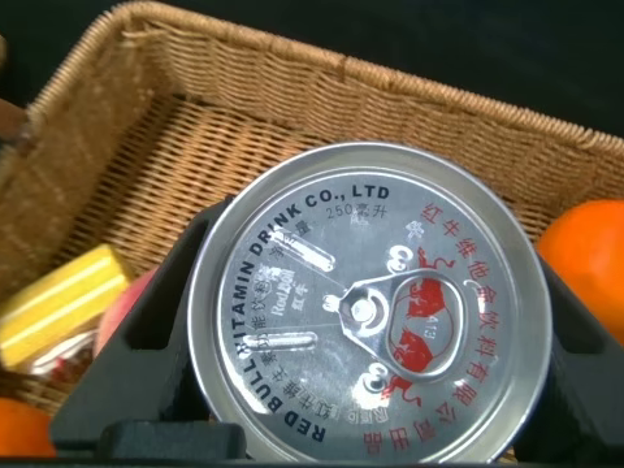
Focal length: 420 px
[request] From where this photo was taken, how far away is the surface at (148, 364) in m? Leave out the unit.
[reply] 0.077
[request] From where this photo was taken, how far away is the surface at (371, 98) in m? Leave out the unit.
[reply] 0.237
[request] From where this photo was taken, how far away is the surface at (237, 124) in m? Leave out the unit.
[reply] 0.278
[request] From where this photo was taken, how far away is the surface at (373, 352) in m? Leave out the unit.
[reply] 0.082
